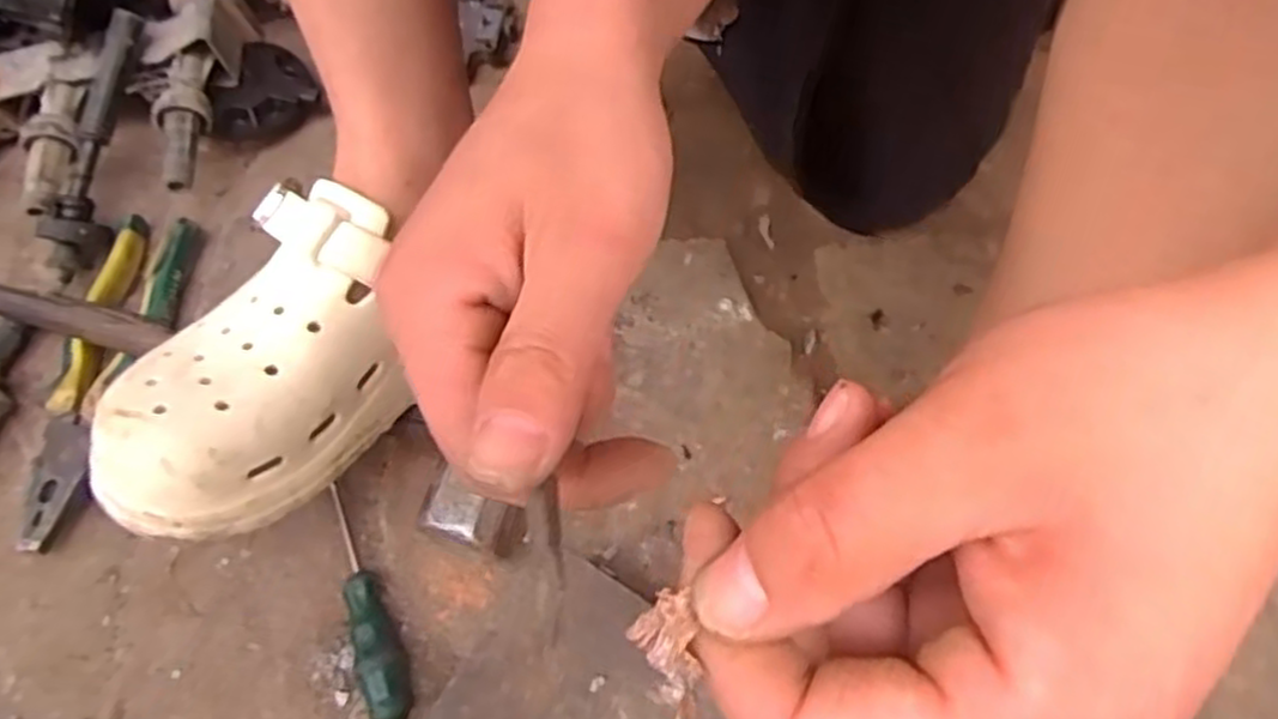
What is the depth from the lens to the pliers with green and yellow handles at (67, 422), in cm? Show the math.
Edge pixels: (181, 218), (16, 547)
True size across the line of sight ≈ 20.1 cm
Size in the image = √((181 − 16)² + (547 − 218)²) = 368 px
Focal length ≈ 880 px
Depth = focal length × true size ÷ size in the image = 880 × 20.1 ÷ 368 = 48.1 cm
